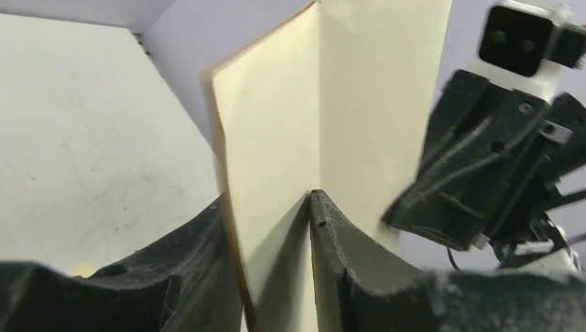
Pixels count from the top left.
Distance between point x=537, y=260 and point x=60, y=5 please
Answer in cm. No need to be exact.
79

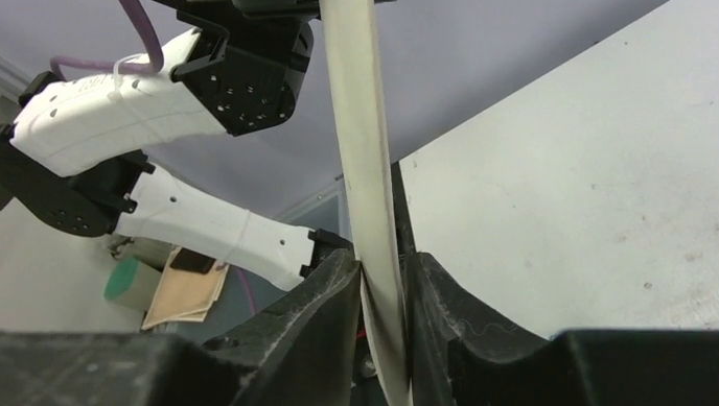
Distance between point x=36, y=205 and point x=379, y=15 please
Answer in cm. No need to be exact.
46

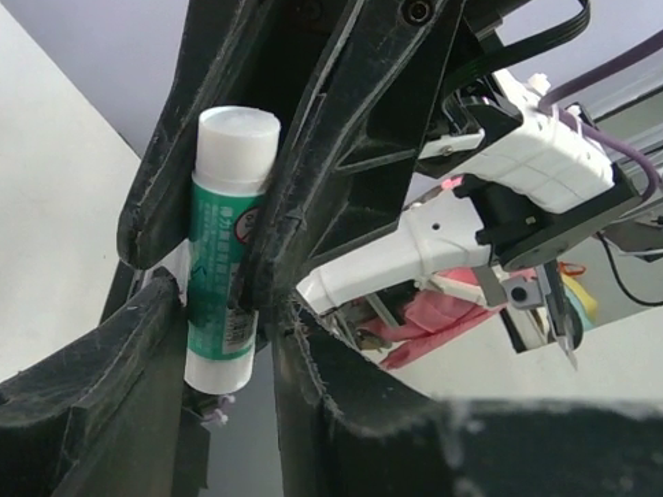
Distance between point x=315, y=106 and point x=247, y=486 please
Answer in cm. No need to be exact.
60

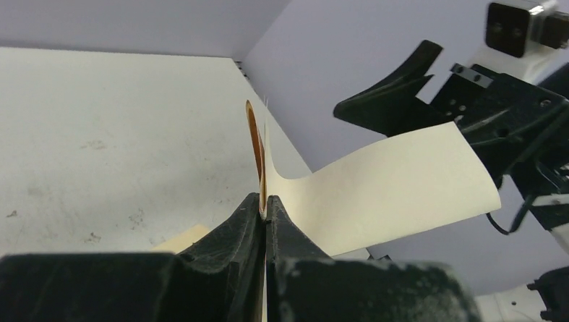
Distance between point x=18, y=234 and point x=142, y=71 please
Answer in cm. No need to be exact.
41

